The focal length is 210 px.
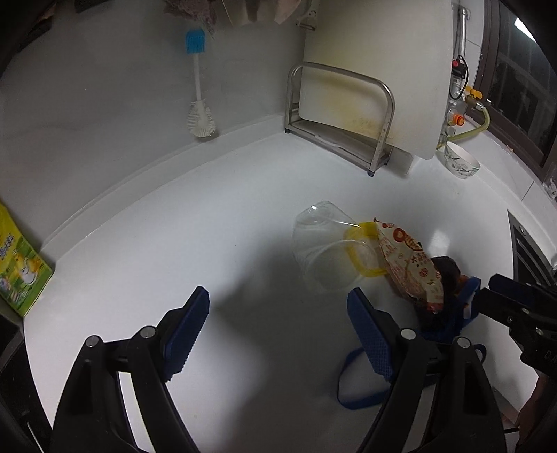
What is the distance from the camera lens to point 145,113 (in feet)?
0.728

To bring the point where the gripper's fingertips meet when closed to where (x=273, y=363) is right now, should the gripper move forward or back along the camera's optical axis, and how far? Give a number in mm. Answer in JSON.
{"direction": "forward", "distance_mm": 34}

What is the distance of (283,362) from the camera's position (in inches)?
6.50

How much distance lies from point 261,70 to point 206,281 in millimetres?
356

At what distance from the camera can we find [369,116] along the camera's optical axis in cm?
28.9

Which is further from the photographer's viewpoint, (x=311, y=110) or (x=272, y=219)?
(x=311, y=110)

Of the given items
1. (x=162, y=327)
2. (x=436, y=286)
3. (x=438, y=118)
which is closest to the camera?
(x=162, y=327)

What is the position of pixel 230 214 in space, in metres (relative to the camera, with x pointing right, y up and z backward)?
(-0.064, 0.024, -0.273)

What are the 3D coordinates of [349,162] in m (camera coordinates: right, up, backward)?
(0.131, 0.132, -0.368)

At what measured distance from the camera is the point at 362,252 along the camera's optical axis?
242 mm

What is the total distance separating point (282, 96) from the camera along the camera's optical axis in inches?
14.74

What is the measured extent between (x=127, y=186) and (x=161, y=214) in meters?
0.081

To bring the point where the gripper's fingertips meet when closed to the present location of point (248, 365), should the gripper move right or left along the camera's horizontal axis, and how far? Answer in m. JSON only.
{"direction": "left", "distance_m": 0.027}

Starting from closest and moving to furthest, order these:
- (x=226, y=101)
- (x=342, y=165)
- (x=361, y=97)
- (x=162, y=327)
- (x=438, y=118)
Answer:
(x=162, y=327), (x=438, y=118), (x=361, y=97), (x=226, y=101), (x=342, y=165)

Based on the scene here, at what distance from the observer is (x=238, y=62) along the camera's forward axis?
0.858ft

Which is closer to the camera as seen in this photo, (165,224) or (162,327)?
(162,327)

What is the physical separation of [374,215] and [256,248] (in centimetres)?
17.3

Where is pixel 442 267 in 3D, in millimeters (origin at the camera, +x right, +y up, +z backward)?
(164, -34, -166)

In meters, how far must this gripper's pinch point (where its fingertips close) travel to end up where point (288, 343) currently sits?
0.081

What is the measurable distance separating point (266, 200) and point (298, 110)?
244 mm

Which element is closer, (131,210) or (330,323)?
(330,323)

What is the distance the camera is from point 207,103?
0.927 feet

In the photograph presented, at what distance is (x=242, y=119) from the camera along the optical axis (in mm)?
353

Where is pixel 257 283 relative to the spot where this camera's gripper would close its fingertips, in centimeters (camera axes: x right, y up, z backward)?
(-2.2, -1.6, -8.4)

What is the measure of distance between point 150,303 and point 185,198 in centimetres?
16.2

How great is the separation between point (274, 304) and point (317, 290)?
46 millimetres

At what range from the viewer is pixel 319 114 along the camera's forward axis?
357 mm
